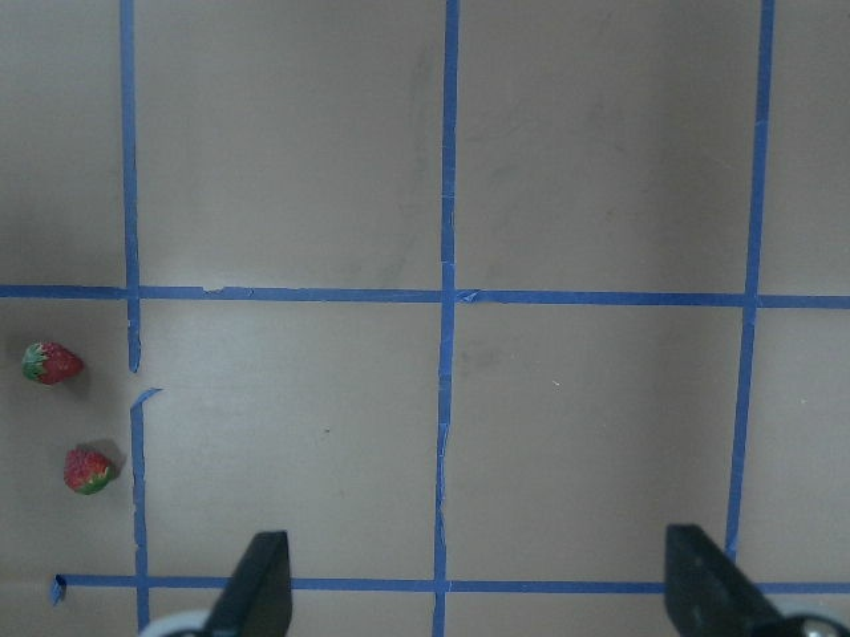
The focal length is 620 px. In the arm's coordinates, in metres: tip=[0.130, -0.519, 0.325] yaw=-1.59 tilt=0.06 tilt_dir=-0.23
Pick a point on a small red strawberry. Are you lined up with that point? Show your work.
Small red strawberry: at (48, 364)
Spot straight below the gripper: (441, 375)
Offset right in the picture: about -0.292 m
Offset up in the picture: about 0.019 m
Picture right, in the arm's axes = (cos(yaw), sin(yaw)) = (cos(-1.59), sin(-1.59)) = (-0.019, -1.000)
Picture up, in the arm's axes = (-sin(yaw), cos(yaw)) = (1.000, -0.019)
Move = offset right * picture right + offset up * picture up = -0.292 * (-0.019, -1.000) + 0.019 * (1.000, -0.019) = (0.025, 0.292) m
Target = tip + move = (0.130, -0.519) + (0.025, 0.292) = (0.155, -0.227) m
Distance to move = sqrt(0.025^2 + 0.292^2) = 0.293 m
Lined up (within 0.02 m)? 0.293 >= 0.02, so no
